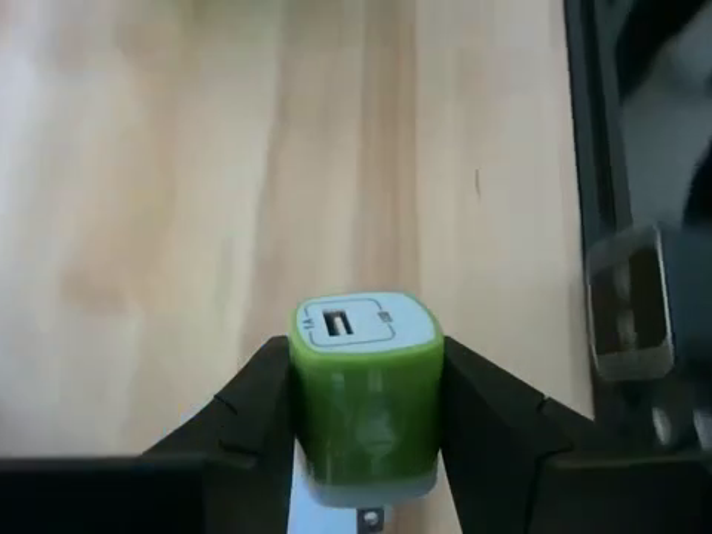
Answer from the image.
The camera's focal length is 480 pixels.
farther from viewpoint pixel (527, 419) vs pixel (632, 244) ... pixel (632, 244)
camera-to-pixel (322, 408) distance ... 8.5 centimeters
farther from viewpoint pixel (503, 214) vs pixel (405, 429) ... pixel (503, 214)
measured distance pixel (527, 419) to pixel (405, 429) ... 2.5 centimeters
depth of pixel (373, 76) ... 22.8 centimeters
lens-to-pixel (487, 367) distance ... 9.0 centimeters
